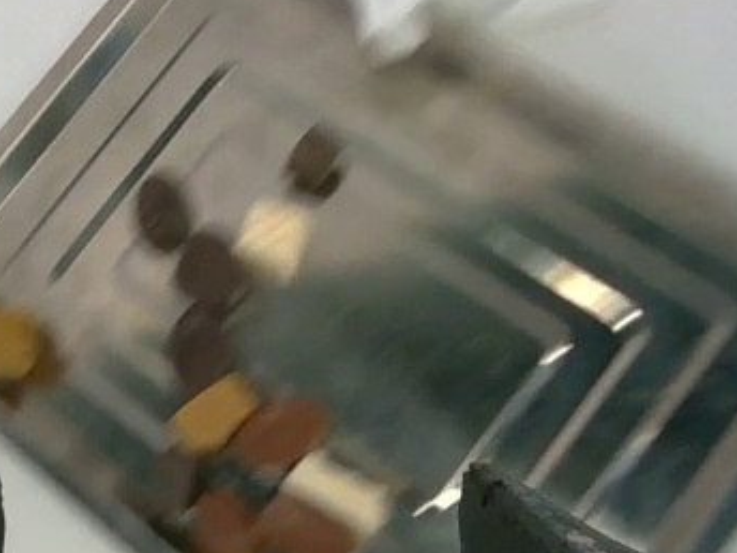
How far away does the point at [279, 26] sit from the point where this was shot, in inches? 17.2 inches
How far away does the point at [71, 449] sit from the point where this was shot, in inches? 14.8 inches
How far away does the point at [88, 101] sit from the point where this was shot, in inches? 17.1 inches
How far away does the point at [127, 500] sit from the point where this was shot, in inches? 14.3 inches
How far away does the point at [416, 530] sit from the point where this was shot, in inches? 13.9 inches
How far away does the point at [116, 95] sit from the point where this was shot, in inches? 17.0 inches
